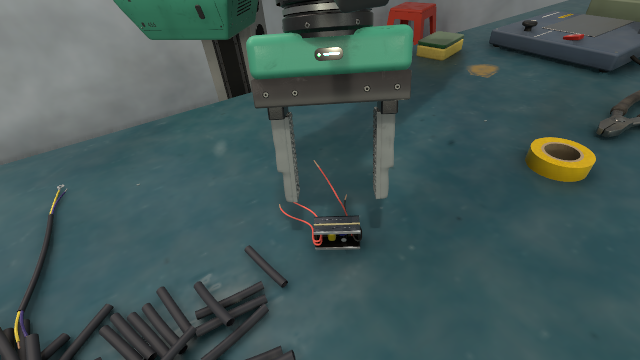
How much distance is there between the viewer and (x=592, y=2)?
802 mm

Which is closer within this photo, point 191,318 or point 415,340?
point 415,340

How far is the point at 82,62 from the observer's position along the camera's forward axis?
6.106 ft

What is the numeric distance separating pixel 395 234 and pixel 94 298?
0.28 metres

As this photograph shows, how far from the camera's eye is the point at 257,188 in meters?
0.37

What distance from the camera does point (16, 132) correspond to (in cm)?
186.8

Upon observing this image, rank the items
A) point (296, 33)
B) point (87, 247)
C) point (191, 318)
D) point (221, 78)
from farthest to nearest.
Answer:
point (221, 78), point (87, 247), point (191, 318), point (296, 33)

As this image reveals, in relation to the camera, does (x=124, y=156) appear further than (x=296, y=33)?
Yes

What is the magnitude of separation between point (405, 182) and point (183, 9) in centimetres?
66.8

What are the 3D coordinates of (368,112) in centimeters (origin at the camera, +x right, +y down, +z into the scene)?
(7.8, -10.9, 50.0)

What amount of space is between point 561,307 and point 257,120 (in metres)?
0.44

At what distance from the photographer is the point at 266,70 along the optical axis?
0.21m

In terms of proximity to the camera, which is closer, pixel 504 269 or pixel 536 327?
pixel 536 327

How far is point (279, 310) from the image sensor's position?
0.25 meters

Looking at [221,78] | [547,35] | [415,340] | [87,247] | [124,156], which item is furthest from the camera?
[221,78]

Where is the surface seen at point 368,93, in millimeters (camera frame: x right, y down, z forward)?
(34, -60, 216)

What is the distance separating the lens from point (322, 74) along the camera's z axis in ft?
0.70

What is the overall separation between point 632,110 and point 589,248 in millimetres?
319

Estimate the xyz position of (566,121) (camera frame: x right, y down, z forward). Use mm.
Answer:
(348, -83, 439)

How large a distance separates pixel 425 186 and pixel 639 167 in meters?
0.24

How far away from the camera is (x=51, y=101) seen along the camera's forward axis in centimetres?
187.9

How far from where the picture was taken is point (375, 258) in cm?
28.2

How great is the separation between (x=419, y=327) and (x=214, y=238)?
0.20m
